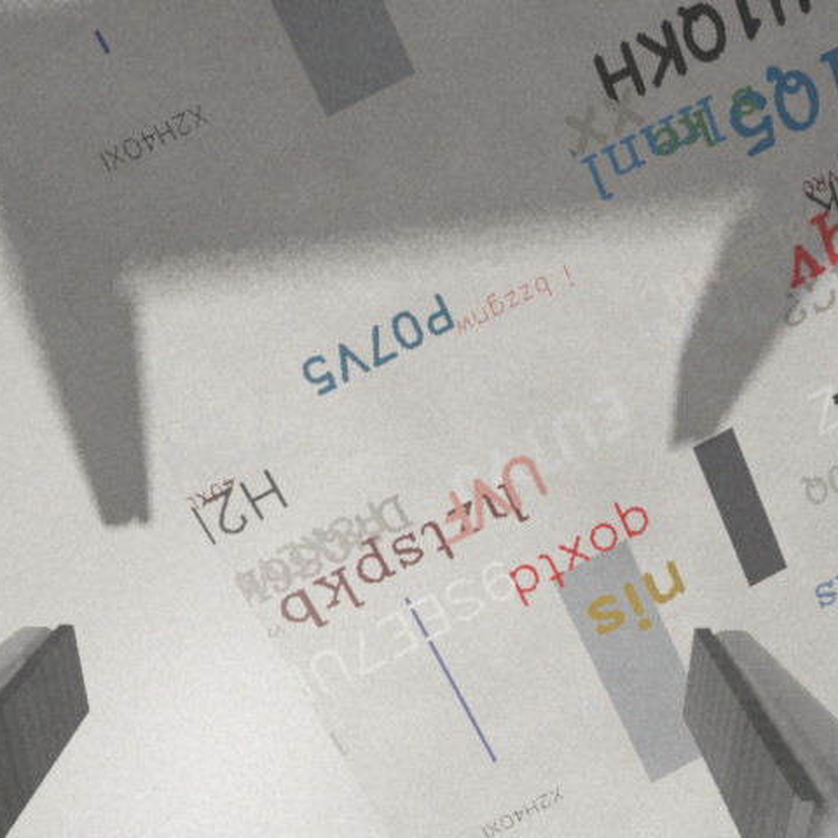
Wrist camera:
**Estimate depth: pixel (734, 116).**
5 inches.

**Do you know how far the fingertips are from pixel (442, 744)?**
2 inches.

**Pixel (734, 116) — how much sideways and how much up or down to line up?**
Right 3 inches, then up 3 inches.

